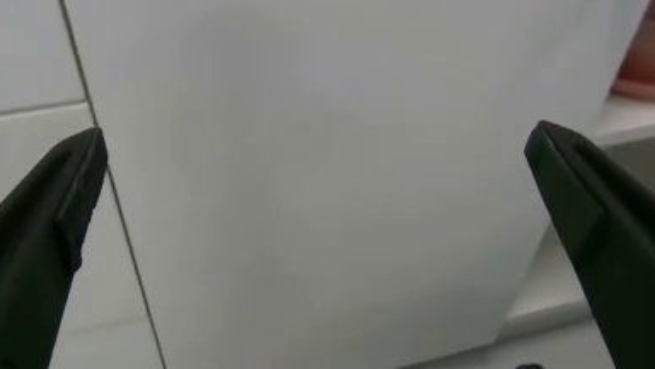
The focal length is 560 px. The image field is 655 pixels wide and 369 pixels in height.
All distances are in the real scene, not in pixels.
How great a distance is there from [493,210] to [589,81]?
126 mm

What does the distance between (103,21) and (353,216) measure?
0.756 feet

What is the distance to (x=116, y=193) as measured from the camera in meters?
0.348

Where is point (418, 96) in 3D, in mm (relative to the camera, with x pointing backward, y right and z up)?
(-372, 58, 57)

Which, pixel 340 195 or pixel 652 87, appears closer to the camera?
pixel 340 195

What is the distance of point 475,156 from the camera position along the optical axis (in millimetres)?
428

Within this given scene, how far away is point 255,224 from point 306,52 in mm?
137

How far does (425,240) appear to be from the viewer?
18.80 inches

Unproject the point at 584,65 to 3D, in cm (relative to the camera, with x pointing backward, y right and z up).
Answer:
(-40.2, 17.7, 8.2)

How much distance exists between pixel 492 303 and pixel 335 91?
1.100 ft

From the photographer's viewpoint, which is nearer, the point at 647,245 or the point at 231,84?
the point at 647,245

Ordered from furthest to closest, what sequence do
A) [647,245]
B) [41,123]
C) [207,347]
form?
[207,347] → [41,123] → [647,245]

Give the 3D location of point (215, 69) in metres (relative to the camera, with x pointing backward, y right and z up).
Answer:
(-0.312, -0.064, 0.065)

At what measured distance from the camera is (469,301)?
0.566m

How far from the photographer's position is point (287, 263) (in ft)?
1.450

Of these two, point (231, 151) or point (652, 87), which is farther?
point (652, 87)

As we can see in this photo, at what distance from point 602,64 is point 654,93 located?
6.69 inches

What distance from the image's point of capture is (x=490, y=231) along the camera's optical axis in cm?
49.9

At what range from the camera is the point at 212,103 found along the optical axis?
0.325 m

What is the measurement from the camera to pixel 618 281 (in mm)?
103

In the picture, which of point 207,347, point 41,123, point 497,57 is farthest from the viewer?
point 207,347

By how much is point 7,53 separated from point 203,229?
17.3 cm

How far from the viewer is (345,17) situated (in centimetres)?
31.7
